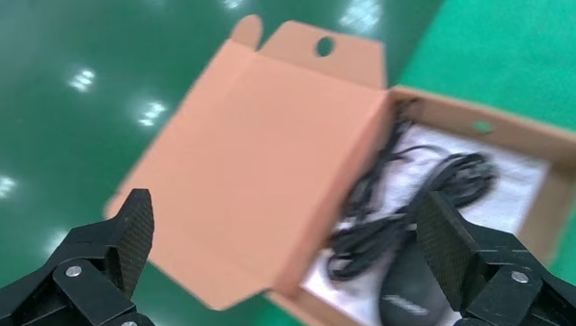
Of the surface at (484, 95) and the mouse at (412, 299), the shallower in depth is the mouse at (412, 299).
